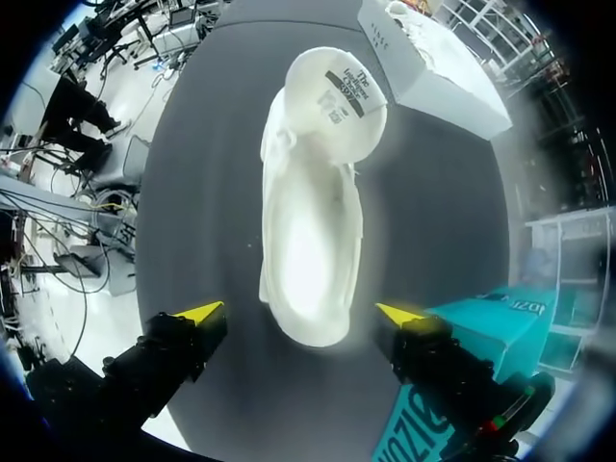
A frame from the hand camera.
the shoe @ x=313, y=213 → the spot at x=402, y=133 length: 23.1 centimetres
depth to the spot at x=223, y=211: 22.9 centimetres
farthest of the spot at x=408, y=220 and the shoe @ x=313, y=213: the spot at x=408, y=220
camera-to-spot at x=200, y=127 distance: 23.5 centimetres
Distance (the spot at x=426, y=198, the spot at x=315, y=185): 20.1 centimetres
